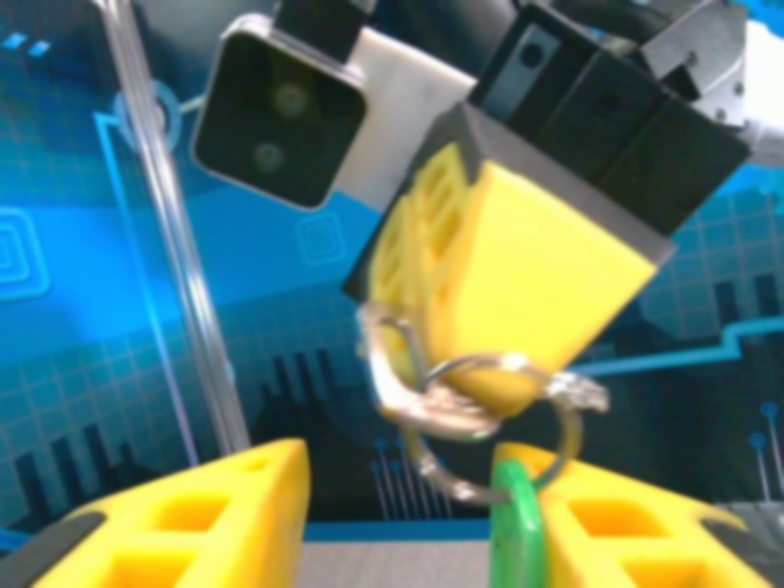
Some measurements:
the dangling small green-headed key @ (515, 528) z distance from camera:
8cm.
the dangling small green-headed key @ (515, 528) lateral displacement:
2cm right.
